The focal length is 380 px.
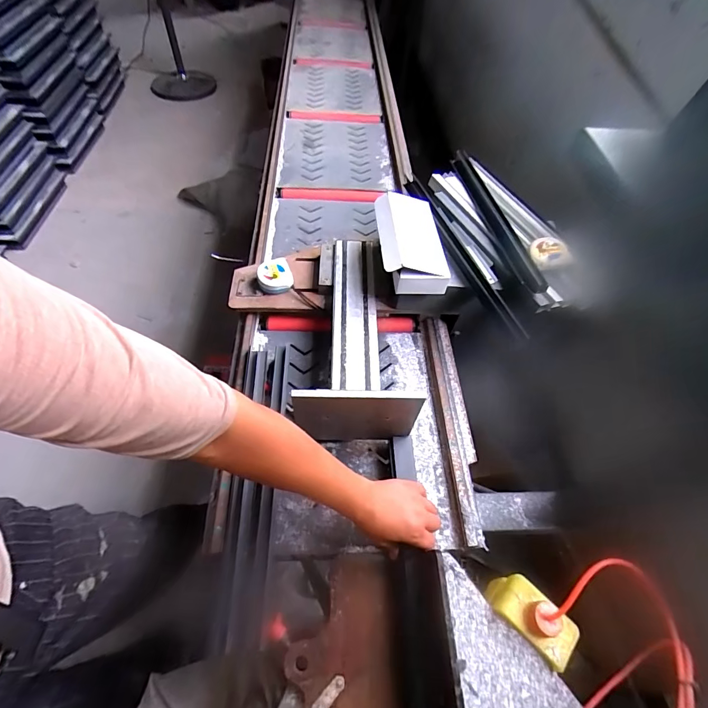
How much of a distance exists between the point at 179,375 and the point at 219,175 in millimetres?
2138

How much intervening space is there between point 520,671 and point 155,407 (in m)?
0.537

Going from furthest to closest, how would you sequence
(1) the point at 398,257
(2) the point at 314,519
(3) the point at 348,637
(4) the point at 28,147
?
(4) the point at 28,147 > (1) the point at 398,257 > (2) the point at 314,519 > (3) the point at 348,637

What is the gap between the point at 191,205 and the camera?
2.091 metres

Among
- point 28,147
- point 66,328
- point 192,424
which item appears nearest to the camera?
point 66,328

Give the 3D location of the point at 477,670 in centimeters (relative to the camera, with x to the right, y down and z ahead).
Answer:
(15.1, 38.6, 46.8)

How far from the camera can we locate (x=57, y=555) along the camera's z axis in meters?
0.452

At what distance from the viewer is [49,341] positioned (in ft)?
0.704

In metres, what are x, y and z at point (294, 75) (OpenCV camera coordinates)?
(-0.250, -1.171, 1.614)

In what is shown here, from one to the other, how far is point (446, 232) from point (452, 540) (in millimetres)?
575

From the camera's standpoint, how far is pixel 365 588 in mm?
521

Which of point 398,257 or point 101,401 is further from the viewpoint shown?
point 398,257

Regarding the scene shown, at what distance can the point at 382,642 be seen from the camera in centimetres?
49.7

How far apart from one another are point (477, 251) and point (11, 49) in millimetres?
2387

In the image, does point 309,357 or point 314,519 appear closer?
point 314,519

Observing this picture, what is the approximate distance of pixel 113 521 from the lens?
599 mm

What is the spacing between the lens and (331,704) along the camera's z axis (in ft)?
1.488

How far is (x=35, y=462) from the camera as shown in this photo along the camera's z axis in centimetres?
108.9

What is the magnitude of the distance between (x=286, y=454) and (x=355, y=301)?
15.27 inches

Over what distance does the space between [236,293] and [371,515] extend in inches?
19.43

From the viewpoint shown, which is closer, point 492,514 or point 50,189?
point 492,514

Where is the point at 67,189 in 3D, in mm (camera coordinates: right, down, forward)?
(-1593, -912, 2135)

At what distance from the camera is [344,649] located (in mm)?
486
